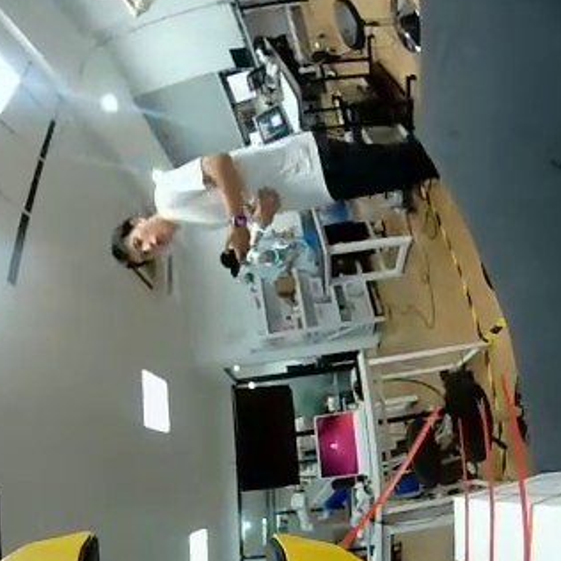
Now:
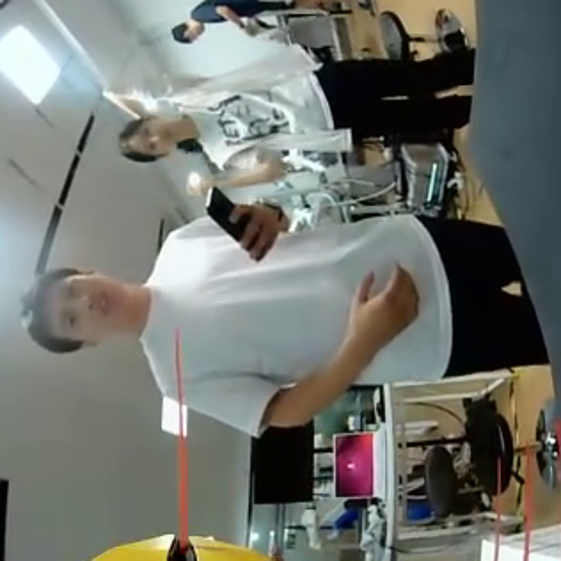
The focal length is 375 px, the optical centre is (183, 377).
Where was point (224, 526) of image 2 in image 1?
[217, 518]
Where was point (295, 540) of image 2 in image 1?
[287, 525]
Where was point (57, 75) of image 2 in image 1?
[17, 83]
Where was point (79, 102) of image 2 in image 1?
[39, 107]
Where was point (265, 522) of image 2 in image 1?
[256, 510]
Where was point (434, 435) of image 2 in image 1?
[414, 410]
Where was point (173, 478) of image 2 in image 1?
[160, 474]
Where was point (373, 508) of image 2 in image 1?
[360, 485]
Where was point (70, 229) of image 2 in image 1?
[38, 236]
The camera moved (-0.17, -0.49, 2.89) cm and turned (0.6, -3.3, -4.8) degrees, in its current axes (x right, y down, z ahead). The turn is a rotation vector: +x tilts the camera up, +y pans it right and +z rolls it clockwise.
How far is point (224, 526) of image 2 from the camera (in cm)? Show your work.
In image 1: (217, 518)
Lens distortion: too large to triangulate
Estimated depth ≈ 538.7 cm
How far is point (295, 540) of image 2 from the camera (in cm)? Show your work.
In image 1: (287, 525)
Lens distortion: too large to triangulate
Estimated depth ≈ 546.9 cm
